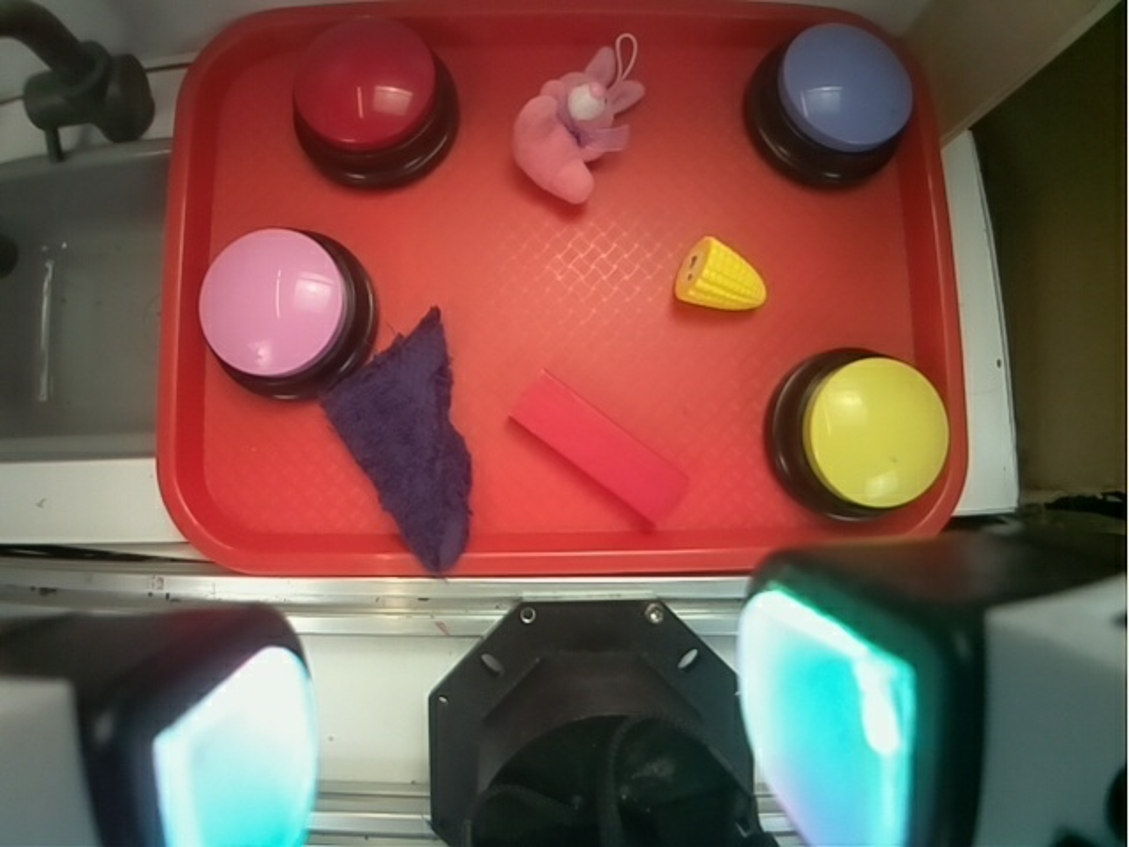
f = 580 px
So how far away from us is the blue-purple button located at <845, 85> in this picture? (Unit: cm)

27.5 centimetres

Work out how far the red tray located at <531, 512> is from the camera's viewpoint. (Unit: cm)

29.4 centimetres

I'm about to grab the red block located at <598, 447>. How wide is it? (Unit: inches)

1.1 inches

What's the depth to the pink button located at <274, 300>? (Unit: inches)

10.5 inches

